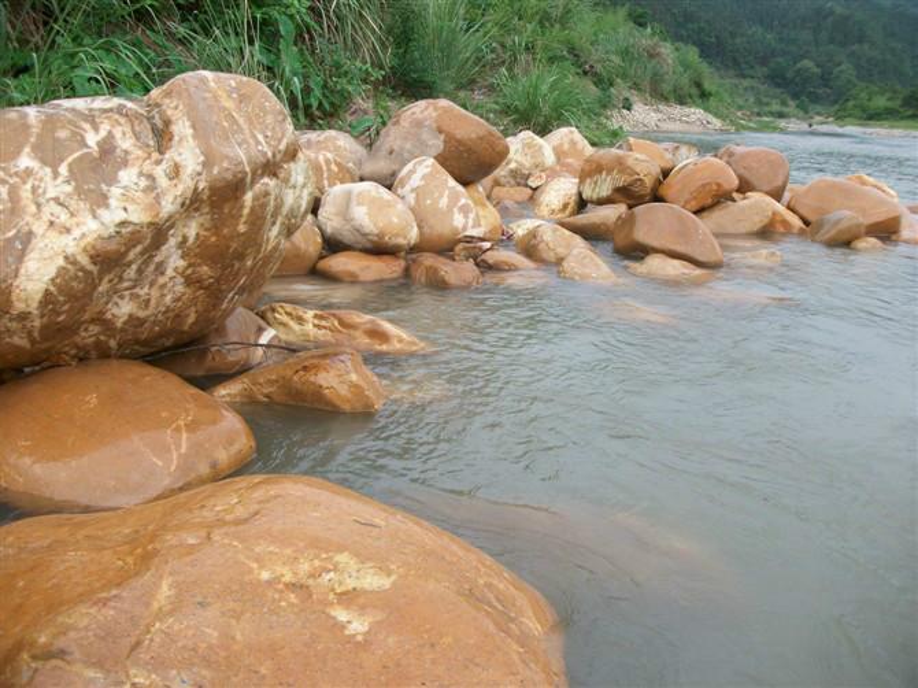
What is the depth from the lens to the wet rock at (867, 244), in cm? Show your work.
Edge pixels: (848, 245), (885, 245)
Actual span across the line of sight ≈ 34.3 cm
Span in pixels = 885 - 848 = 37 px
Focal length ≈ 860 px
Depth = focal length · actual span / span in pixels = 860 · 34.3 / 37 = 797.2 cm
